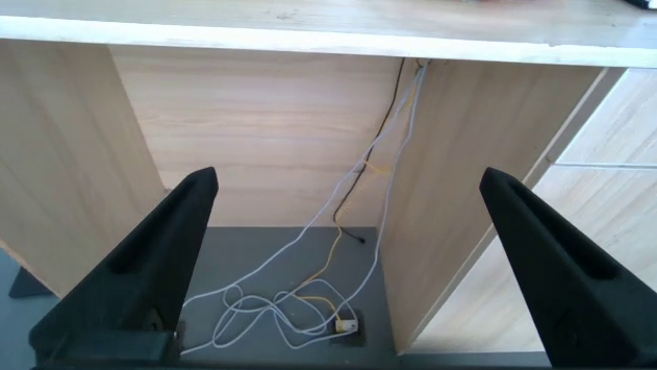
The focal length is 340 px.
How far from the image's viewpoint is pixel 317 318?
111.1cm

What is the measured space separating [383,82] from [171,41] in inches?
26.56

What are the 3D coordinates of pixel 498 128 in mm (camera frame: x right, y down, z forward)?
(268, -89, 554)

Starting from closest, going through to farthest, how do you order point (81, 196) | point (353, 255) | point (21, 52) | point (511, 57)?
point (511, 57) < point (21, 52) < point (81, 196) < point (353, 255)

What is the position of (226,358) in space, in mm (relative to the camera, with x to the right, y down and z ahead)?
(-308, 522, 1039)

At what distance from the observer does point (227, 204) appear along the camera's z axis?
4.010 feet

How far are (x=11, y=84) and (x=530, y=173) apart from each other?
31.65 inches

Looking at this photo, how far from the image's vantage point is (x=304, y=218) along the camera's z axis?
1295mm

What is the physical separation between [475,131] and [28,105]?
77.3cm

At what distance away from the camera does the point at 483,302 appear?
74.6cm

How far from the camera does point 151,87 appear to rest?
886 mm

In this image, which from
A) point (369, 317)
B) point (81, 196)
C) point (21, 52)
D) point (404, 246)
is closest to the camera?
point (21, 52)

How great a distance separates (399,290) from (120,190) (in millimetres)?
815

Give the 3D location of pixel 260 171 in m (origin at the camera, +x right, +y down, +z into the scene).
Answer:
(-0.216, -0.042, 1.114)

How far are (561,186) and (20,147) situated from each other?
835 mm

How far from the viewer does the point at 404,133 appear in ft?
3.266

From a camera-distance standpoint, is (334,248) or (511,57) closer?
(511,57)

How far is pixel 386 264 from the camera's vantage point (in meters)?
1.182

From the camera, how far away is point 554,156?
0.438 metres

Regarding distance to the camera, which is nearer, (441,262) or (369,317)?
(441,262)

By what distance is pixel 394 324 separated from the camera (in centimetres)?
109.0

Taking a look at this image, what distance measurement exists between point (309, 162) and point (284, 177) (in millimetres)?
105

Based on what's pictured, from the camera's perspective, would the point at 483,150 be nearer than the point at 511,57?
No
